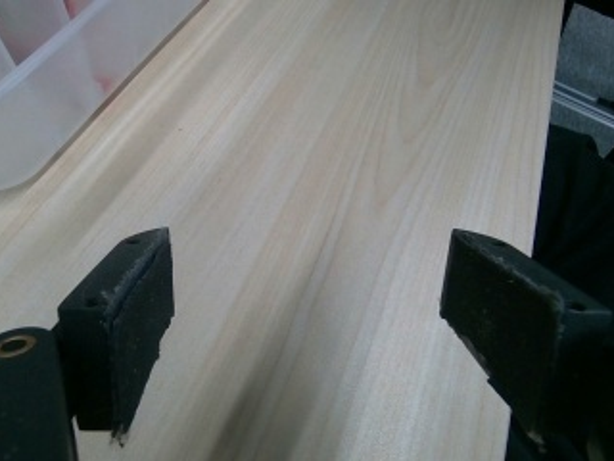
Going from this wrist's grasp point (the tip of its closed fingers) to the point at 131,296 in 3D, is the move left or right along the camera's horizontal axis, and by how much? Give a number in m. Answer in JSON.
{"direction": "left", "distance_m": 0.030}

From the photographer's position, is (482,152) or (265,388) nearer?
(265,388)

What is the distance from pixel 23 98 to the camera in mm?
119

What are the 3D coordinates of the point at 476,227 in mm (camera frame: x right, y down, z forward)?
(74, -1, 189)

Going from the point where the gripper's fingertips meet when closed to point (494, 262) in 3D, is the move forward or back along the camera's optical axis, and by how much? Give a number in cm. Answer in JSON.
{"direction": "back", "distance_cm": 3.1}

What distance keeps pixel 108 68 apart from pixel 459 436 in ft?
0.616

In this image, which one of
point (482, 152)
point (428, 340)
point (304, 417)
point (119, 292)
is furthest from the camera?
point (482, 152)

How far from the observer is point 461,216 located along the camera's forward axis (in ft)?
0.625

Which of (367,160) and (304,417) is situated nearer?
(304,417)

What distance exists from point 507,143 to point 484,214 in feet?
0.160

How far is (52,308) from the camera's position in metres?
0.135

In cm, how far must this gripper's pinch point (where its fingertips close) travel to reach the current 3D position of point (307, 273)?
4.9

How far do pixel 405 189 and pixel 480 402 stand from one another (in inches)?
3.54

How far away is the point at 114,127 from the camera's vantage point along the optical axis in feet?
0.566

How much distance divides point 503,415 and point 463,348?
25 mm

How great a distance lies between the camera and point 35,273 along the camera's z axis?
0.455 feet

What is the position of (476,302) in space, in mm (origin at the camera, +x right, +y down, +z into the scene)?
(34, 15, 88)

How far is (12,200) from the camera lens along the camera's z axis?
14.8cm

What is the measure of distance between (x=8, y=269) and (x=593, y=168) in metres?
0.366

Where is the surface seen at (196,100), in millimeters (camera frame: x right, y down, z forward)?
(-51, -60, 188)

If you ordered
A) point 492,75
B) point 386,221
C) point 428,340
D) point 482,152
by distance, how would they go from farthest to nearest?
point 492,75, point 482,152, point 386,221, point 428,340

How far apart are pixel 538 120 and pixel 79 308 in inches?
9.50

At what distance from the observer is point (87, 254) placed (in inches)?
5.73

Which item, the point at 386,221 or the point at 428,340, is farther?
the point at 386,221

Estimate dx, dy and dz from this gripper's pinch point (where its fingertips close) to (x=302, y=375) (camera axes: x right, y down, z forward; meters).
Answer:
(-0.002, 0.042, 0.030)

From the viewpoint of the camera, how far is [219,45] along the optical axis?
0.208 meters

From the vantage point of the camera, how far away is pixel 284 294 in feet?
0.511
